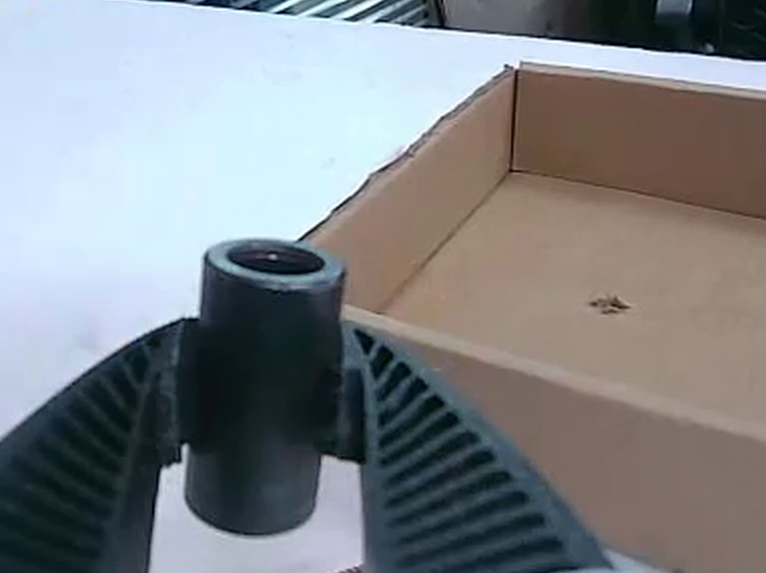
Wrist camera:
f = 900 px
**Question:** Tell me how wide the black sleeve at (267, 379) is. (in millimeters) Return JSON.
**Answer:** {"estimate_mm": 24}

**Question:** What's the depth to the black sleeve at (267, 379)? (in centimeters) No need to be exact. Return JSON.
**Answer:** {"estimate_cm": 12}

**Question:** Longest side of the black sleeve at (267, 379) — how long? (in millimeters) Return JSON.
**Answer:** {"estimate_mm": 41}

